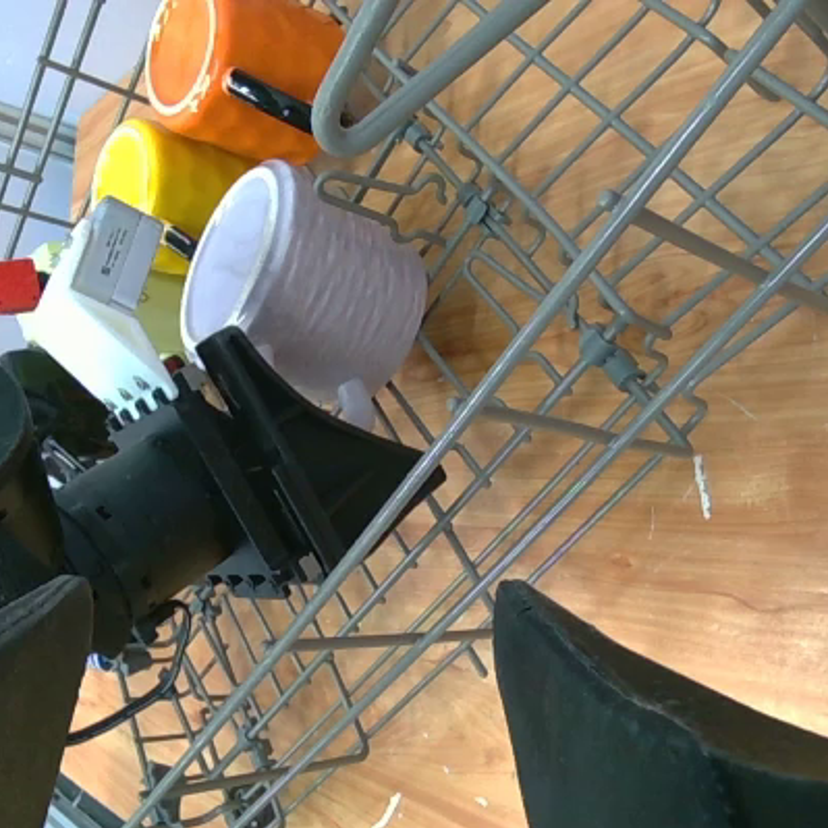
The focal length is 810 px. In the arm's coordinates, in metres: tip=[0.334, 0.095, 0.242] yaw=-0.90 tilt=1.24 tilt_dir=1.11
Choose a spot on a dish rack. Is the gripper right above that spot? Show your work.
Dish rack: at (650, 177)
Spot straight below the gripper: (791, 612)
Gap right in the image ≈ 0.042 m (as if seen from straight overhead; perspective puts the point's pixel left of the landing spot)
Gap up in the image ≈ 0.089 m
Image right, in the arm's axes = (cos(yaw), sin(yaw)) = (cos(-0.90), sin(-0.90)) = (0.622, -0.783)
Image up, in the arm's axes = (-sin(yaw), cos(yaw)) = (0.783, 0.622)
Move = gap right × image right + gap up × image up = 0.042 × (0.622, -0.783) + 0.089 × (0.783, 0.622) = (0.096, 0.022) m
New position = tip + move = (0.334, 0.095) + (0.096, 0.022) = (0.430, 0.117) m
Distance to move = √(0.096² + 0.022²) = 0.098 m
Lined up (within 0.02 m)? 0.098 ≥ 0.02, so no
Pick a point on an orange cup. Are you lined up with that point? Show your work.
Orange cup: at (281, 42)
Spot straight below the gripper: (791, 612)
Gap right in the image ≈ -0.187 m
Gap up in the image ≈ 0.299 m
Image right, in the arm's axes = (cos(yaw), sin(yaw)) = (cos(-0.90), sin(-0.90)) = (0.622, -0.783)
Image up, in the arm's axes = (-sin(yaw), cos(yaw)) = (0.783, 0.622)
Move = gap right × image right + gap up × image up = -0.187 × (0.622, -0.783) + 0.299 × (0.783, 0.622) = (0.118, 0.332) m
New position = tip + move = (0.334, 0.095) + (0.118, 0.332) = (0.452, 0.427) m
Distance to move = √(0.118² + 0.332²) = 0.352 m
Lined up (within 0.02 m)? 0.352 ≥ 0.02, so no
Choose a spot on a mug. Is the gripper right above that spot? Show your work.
Mug: at (318, 285)
Spot straight below the gripper: (791, 612)
Gap right in the image ≈ -0.136 m
Gap up in the image ≈ 0.140 m
Image right, in the arm's axes = (cos(yaw), sin(yaw)) = (cos(-0.90), sin(-0.90)) = (0.622, -0.783)
Image up, in the arm's axes = (-sin(yaw), cos(yaw)) = (0.783, 0.622)
Move = gap right × image right + gap up × image up = -0.136 × (0.622, -0.783) + 0.140 × (0.783, 0.622) = (0.025, 0.194) m
New position = tip + move = (0.334, 0.095) + (0.025, 0.194) = (0.359, 0.289) m
Distance to move = √(0.025² + 0.194²) = 0.196 m
Lined up (within 0.02 m)? 0.196 ≥ 0.02, so no
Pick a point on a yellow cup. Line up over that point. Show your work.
Yellow cup: at (156, 171)
Spot straight below the gripper: (791, 612)
Gap right in the image ≈ -0.264 m
Gap up in the image ≈ 0.249 m
Image right, in the arm's axes = (cos(yaw), sin(yaw)) = (cos(-0.90), sin(-0.90)) = (0.622, -0.783)
Image up, in the arm's axes = (-sin(yaw), cos(yaw)) = (0.783, 0.622)
Move = gap right × image right + gap up × image up = -0.264 × (0.622, -0.783) + 0.249 × (0.783, 0.622) = (0.031, 0.362) m
New position = tip + move = (0.334, 0.095) + (0.031, 0.362) = (0.365, 0.457) m
Distance to move = √(0.031² + 0.362²) = 0.363 m
Lined up already (within 0.02 m)? 0.363 ≥ 0.02, so no
